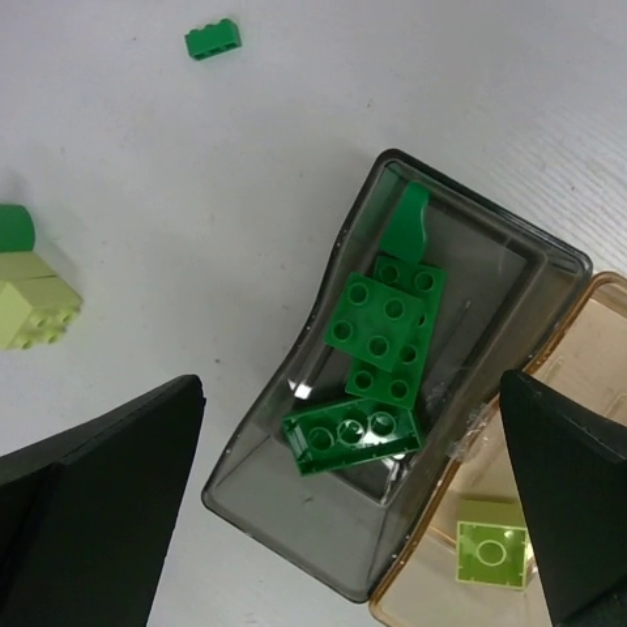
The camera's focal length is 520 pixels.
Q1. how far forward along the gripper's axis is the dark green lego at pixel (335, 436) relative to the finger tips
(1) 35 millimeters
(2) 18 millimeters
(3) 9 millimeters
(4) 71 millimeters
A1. (1) 35 millimeters

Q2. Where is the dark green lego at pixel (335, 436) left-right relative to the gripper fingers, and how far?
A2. left by 11 millimeters

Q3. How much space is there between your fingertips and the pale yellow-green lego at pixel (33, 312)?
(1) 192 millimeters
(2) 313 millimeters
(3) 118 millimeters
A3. (1) 192 millimeters

